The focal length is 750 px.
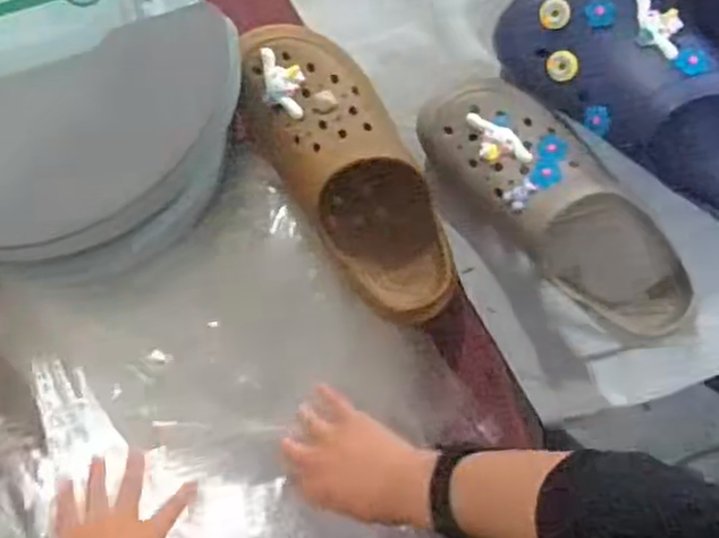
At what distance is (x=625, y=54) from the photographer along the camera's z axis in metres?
0.59

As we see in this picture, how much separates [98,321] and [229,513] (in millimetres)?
203

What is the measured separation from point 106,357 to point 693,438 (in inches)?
35.02

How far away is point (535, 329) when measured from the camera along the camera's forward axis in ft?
2.21

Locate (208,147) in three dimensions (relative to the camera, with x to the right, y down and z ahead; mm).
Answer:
(-128, -103, 633)

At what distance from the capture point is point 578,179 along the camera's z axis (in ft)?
1.97

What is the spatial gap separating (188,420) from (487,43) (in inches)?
16.76

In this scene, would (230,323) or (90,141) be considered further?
(230,323)

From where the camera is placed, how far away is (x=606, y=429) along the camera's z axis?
124.4 cm

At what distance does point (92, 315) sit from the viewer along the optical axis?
0.68 metres

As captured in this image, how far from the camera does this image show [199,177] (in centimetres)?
63.9

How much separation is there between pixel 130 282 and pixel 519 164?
0.36m

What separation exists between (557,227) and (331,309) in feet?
0.69

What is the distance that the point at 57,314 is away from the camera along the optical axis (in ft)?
2.21

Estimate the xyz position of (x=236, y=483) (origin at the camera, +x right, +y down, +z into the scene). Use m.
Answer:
(-0.104, 0.180, 0.650)

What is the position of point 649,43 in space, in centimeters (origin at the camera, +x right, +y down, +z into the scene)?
(22.9, -17.8, 58.1)

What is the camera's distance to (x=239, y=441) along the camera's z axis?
657mm

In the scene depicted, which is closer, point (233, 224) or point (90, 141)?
point (90, 141)

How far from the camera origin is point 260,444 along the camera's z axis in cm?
65.9

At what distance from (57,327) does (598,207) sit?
48.1 centimetres
